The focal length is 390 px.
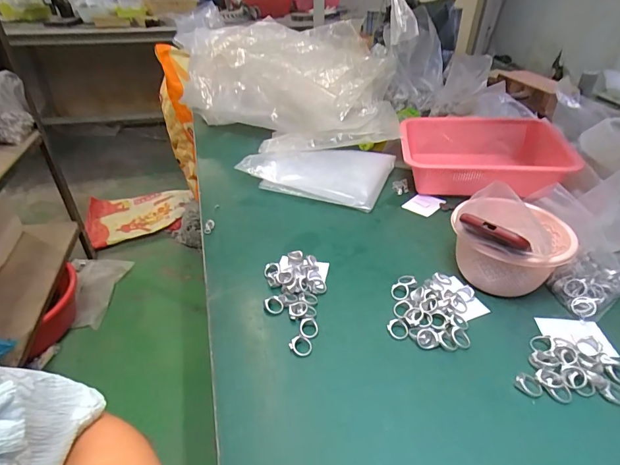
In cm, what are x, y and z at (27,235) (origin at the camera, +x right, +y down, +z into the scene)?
(-108.0, 1.1, 149.5)

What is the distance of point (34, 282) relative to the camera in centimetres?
139.2

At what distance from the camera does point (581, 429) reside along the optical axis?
378 millimetres

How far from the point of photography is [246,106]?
3.039 feet

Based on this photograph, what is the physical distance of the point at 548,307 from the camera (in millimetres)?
518

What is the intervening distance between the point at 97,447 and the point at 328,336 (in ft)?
0.837

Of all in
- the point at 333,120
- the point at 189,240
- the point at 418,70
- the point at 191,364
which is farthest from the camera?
the point at 189,240

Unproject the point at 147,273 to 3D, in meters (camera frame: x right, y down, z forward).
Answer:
(-0.686, 0.171, 1.649)

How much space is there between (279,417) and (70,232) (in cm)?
145.9

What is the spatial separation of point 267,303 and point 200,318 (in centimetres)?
98.7

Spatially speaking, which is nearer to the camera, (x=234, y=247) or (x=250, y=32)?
(x=234, y=247)

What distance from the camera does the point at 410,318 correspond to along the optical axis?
48.0cm

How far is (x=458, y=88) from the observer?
921 millimetres

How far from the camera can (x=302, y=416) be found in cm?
38.9

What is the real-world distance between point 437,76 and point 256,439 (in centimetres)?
97.1

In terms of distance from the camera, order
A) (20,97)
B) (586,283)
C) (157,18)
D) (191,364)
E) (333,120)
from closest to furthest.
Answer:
(586,283), (333,120), (191,364), (20,97), (157,18)

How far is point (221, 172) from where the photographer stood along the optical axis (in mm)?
790

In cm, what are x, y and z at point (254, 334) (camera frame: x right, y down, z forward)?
(-6.6, 12.2, 46.7)

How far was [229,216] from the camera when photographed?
68.6cm

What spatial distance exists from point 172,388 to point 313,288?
0.875 m

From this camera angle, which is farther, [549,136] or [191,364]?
[191,364]

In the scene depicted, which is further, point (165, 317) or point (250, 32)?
point (165, 317)

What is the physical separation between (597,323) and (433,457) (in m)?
0.302
